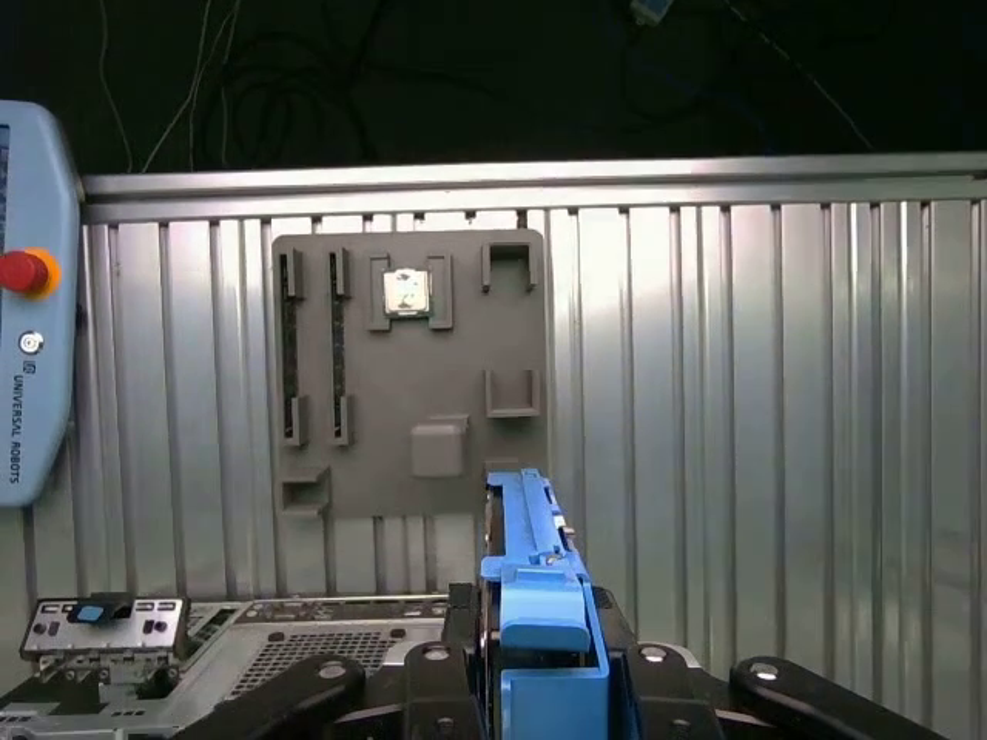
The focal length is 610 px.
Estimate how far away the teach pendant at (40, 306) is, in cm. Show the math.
Actual span ≈ 28.2 cm
Edges: (40, 108), (40, 495)
Span in pixels = 495 - 108 = 387 px
Distance from the camera = focal length × actual span / span in pixels = 610 × 28.2 / 387 = 44.4 cm
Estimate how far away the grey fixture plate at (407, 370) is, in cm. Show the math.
Actual span ≈ 21.3 cm
Edges: (409, 235), (409, 514)
Span in pixels = 514 - 235 = 279 px
Distance from the camera = focal length × actual span / span in pixels = 610 × 21.3 / 279 = 46.6 cm
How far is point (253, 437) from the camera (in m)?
0.474
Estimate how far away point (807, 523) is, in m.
0.479
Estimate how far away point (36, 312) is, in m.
0.434
